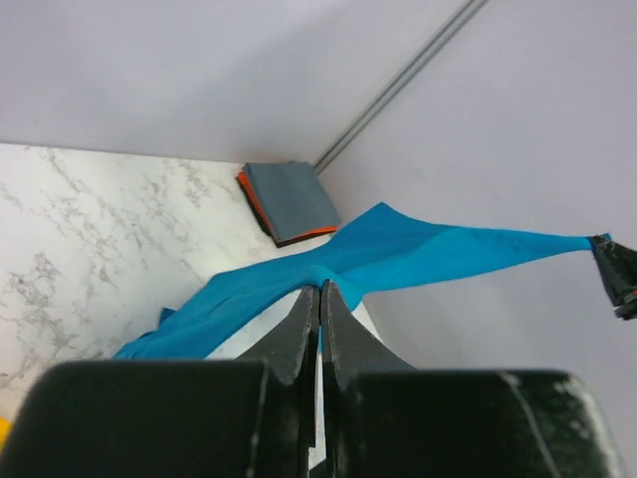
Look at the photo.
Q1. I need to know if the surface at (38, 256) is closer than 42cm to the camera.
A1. No.

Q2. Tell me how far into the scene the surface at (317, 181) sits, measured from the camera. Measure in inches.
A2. 43.0

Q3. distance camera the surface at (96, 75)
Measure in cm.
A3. 62.7

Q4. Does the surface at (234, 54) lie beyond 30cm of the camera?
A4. Yes.

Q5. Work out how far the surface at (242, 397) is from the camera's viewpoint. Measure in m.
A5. 0.032

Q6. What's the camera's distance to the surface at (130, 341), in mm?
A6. 621

